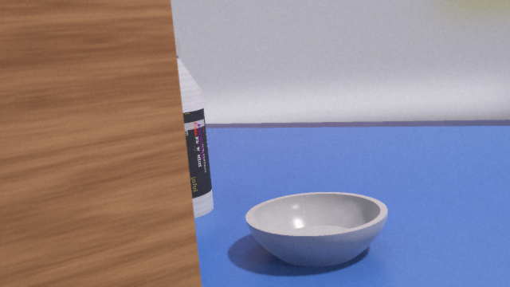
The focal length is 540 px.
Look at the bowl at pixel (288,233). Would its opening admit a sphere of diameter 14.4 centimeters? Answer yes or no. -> No
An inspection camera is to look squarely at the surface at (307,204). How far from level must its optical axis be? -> About 23°
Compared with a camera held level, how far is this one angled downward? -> About 10°
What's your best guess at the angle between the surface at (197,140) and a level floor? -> About 90°
